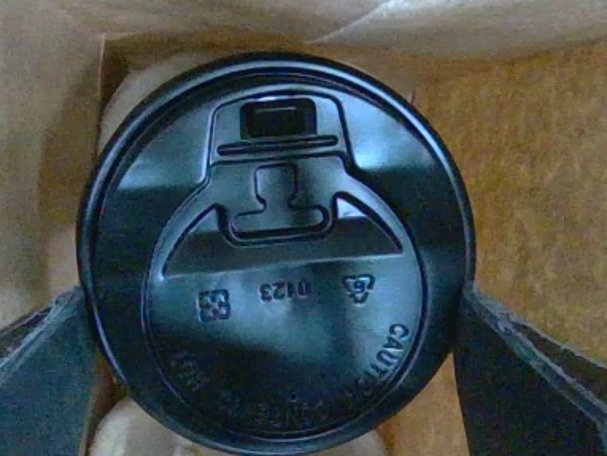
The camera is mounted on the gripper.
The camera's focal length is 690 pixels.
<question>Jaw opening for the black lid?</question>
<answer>7.3 cm</answer>
